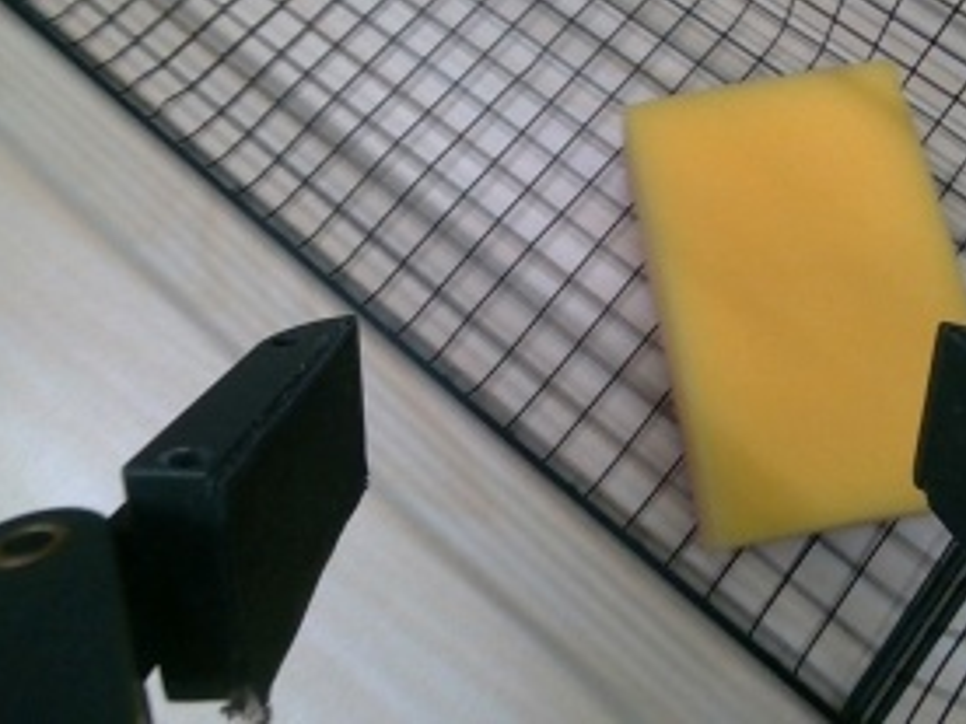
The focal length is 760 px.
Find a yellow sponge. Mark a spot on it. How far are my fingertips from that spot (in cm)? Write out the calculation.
Where the fingertips would meet: at (626, 348), depth ≈ 11.2 cm
Yellow sponge: at (796, 295), depth ≈ 17.9 cm
Forward = object depth - fingertip depth = 17.9 - 11.2 = 6.7 cm
Right of the fingertips ≈ 4.5 cm
Down from the fingertips ≈ -0.8 cm
Total distance = √(forward² + right² + down²) = √(6.7² + 4.5² + (-0.8)²) = 8.1 cm
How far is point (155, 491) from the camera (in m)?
0.061
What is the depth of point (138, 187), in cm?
22.3
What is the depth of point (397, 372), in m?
0.205
